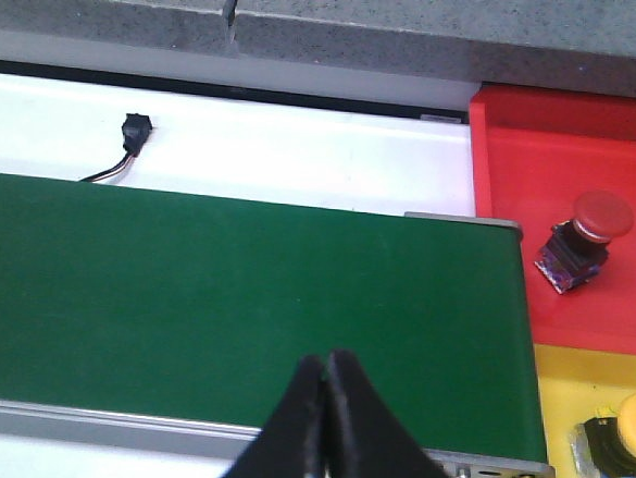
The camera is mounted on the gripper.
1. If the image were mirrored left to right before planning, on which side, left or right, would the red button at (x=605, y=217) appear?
Left.
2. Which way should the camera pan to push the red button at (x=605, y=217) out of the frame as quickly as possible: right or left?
Left.
